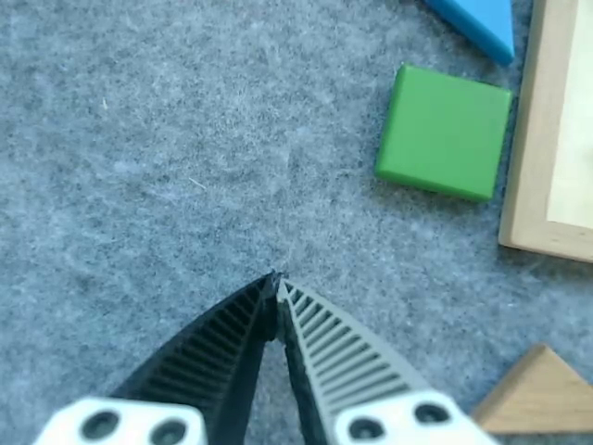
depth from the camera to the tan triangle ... 12 cm.
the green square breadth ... 4 cm.
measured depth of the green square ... 13 cm.
